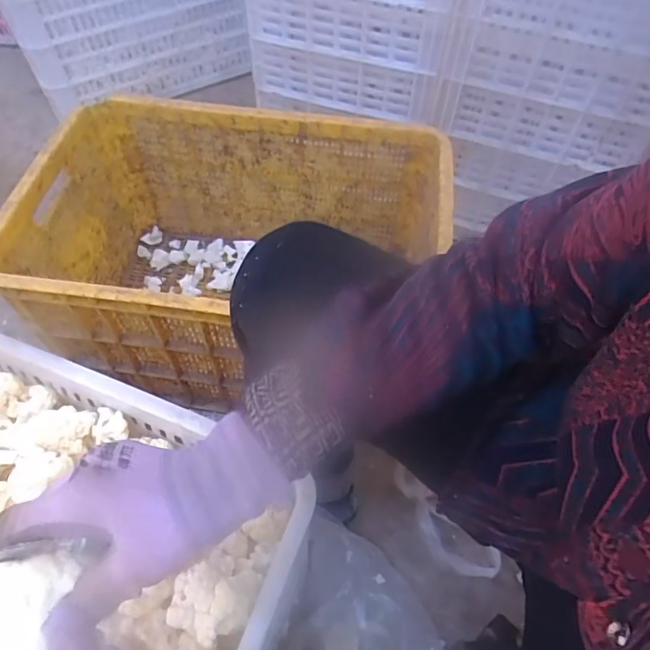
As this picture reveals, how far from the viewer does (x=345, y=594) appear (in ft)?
1.877

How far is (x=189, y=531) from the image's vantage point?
0.804 feet

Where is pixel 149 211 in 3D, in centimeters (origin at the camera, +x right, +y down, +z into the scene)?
(-32.8, -21.0, 94.8)

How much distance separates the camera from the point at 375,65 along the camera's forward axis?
2.678ft

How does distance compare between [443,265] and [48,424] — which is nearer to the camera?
[443,265]

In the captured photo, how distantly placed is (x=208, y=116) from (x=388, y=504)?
62.0 cm

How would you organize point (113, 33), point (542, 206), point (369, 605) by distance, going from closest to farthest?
1. point (542, 206)
2. point (369, 605)
3. point (113, 33)

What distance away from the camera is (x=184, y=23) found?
1.245 meters

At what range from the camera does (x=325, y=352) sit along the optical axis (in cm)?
30.5

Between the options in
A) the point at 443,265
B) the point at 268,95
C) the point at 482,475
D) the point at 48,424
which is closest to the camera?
the point at 443,265

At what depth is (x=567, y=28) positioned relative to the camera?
0.711 m

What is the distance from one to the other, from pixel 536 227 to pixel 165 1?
1.244m

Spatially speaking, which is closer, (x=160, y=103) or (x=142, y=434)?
(x=142, y=434)

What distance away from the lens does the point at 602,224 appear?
24.3 cm

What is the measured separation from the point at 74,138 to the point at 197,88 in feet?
2.307

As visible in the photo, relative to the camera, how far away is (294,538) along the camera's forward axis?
390mm

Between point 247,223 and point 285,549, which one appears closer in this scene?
point 285,549

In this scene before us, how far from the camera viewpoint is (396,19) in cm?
77.4

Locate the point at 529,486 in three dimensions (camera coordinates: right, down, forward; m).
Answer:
(0.141, 0.112, 0.347)

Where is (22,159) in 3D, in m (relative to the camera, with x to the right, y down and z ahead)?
(-0.700, -0.381, 1.175)

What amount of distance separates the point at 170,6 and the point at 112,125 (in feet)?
1.958

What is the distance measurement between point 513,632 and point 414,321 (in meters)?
0.318

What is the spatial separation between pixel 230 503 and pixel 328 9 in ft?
2.596
